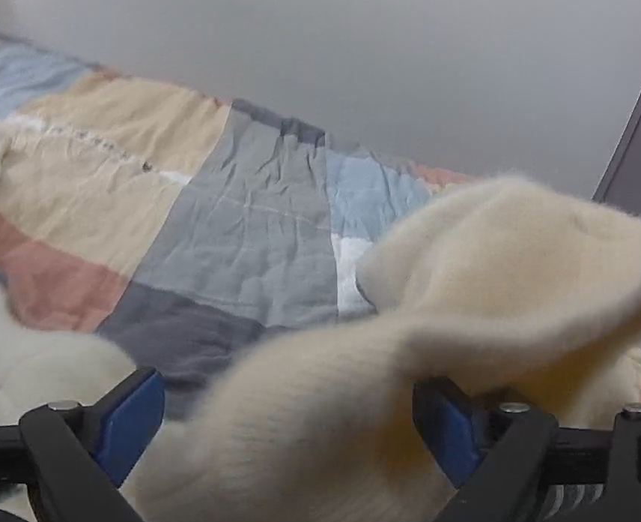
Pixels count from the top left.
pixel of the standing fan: Not in view.
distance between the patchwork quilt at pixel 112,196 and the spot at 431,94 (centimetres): 146
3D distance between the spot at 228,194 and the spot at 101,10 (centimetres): 139
